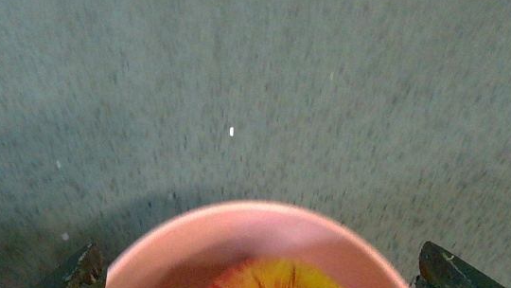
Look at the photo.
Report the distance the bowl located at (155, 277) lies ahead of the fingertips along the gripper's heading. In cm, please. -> Looks like 3.4 cm.
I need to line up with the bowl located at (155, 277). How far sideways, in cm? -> It comes to 3.5 cm left.
